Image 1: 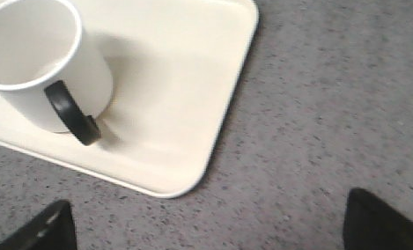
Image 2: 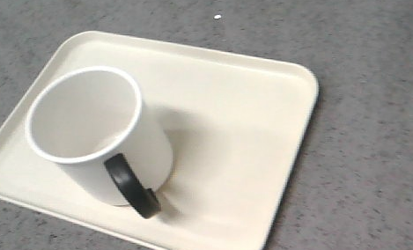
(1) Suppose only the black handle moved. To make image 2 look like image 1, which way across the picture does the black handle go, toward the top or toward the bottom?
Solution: Toward the top.
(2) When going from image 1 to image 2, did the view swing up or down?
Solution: Up.
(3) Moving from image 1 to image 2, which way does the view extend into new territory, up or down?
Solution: Up.
